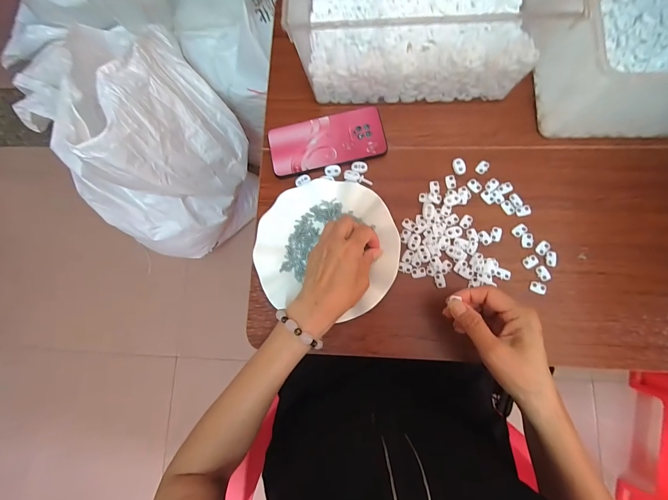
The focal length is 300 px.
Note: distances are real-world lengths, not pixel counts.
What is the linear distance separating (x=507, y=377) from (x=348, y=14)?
48.8cm

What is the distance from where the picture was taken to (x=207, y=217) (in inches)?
27.91

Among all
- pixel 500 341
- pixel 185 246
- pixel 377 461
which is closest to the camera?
pixel 500 341

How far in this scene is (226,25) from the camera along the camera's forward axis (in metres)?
0.73

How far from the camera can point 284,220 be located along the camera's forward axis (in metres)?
0.41

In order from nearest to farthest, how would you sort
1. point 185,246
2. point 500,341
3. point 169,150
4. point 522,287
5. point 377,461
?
point 500,341
point 522,287
point 377,461
point 169,150
point 185,246

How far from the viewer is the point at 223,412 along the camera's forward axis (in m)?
0.32

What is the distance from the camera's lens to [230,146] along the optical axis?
67.1 centimetres

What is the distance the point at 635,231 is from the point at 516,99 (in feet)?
0.76

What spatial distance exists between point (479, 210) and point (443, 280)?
4.30 inches

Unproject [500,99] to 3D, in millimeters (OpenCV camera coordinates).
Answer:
(235, -213, 428)

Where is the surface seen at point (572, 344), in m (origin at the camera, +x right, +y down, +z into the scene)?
(0.294, 0.116, 0.373)

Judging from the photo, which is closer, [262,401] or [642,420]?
[262,401]

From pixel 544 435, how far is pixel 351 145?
396mm

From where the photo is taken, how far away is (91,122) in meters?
0.54

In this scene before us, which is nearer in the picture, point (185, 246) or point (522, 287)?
point (522, 287)

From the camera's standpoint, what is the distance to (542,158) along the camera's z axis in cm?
41.4

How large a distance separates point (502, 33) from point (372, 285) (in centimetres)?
36.4

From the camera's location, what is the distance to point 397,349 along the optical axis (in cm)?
39.9

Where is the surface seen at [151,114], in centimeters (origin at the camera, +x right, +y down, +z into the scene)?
(-31.8, -23.6, 52.7)

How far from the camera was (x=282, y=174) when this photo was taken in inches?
16.97

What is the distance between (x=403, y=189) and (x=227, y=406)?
34.1 centimetres
